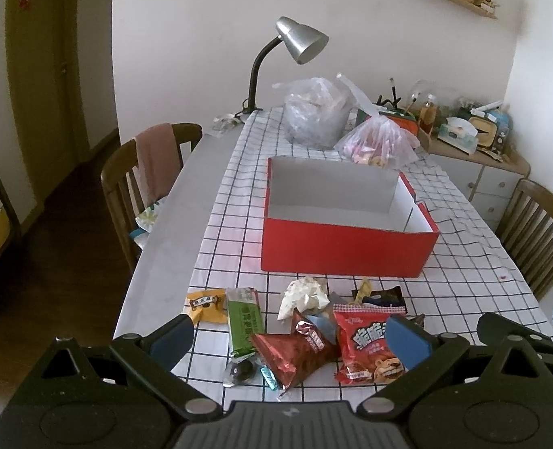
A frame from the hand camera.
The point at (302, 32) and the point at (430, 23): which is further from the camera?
The point at (430, 23), it's more distant.
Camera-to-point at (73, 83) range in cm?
About 203.6 cm.
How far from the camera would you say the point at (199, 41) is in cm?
I'd say 104.8 cm.
